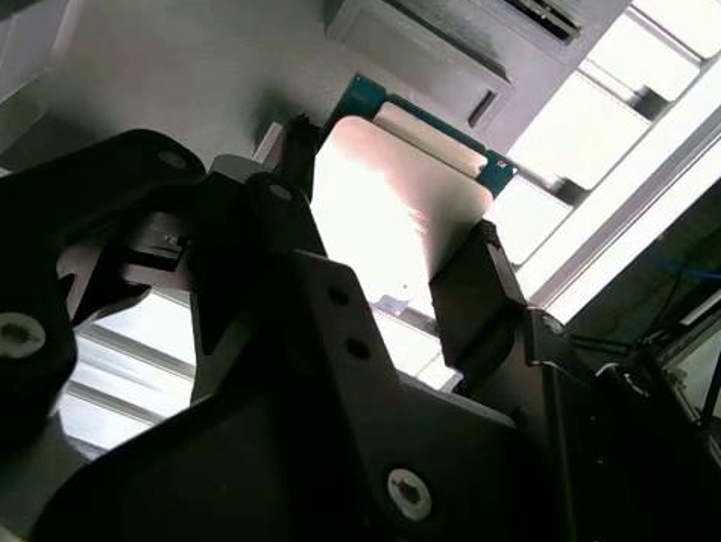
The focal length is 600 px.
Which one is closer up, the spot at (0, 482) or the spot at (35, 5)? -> the spot at (0, 482)
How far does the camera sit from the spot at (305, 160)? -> 5.3 inches
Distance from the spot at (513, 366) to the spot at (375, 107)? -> 2.7 inches
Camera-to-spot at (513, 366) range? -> 4.6 inches
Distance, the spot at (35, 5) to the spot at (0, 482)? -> 5.2 inches
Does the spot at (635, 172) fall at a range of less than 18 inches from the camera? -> yes
